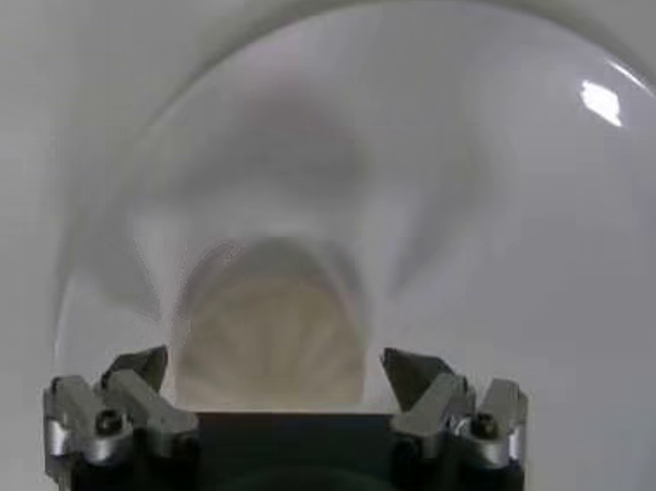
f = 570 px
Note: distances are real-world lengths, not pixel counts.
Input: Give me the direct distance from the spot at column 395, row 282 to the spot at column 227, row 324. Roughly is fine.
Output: Approx. 78 millimetres.
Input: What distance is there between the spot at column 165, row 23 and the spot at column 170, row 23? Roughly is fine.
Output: Approx. 2 millimetres.
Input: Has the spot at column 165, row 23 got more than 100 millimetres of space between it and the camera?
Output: Yes.
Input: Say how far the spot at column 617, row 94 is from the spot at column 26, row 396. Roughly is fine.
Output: Approx. 287 millimetres.
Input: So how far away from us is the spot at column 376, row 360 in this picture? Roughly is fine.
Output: Approx. 265 millimetres.
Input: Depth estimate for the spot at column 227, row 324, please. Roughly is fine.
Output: Approx. 246 millimetres.
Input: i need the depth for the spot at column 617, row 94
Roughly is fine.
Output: Approx. 258 millimetres.
